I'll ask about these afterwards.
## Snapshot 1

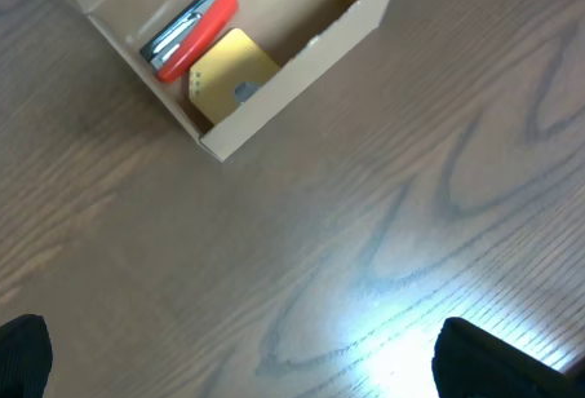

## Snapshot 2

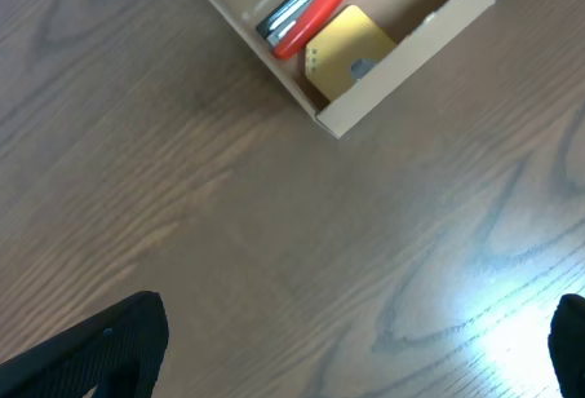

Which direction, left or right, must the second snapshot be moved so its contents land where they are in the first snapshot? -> left
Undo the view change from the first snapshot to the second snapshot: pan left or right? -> right
